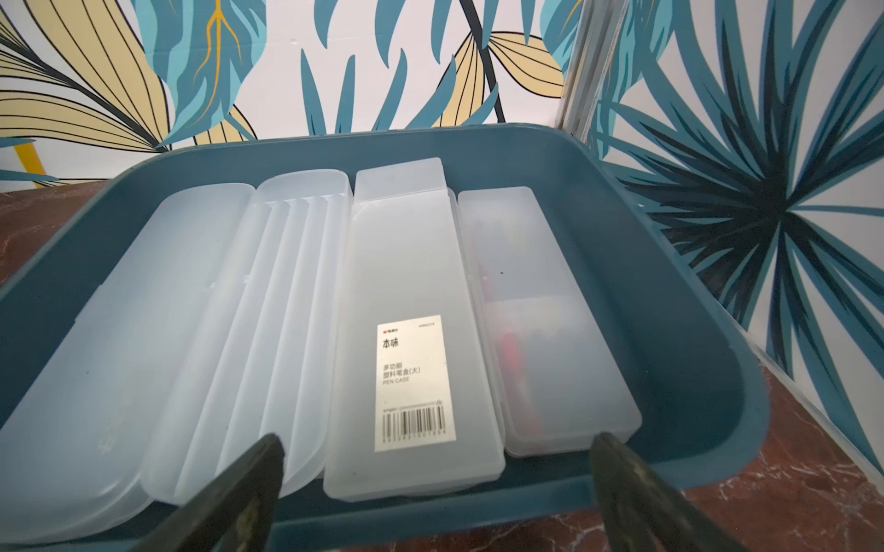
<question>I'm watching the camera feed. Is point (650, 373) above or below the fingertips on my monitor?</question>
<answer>Above.</answer>
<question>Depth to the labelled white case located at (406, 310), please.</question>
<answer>0.165 metres.</answer>
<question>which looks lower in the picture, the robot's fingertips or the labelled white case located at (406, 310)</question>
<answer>The robot's fingertips.</answer>
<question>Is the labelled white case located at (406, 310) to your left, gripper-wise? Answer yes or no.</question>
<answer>Yes.</answer>
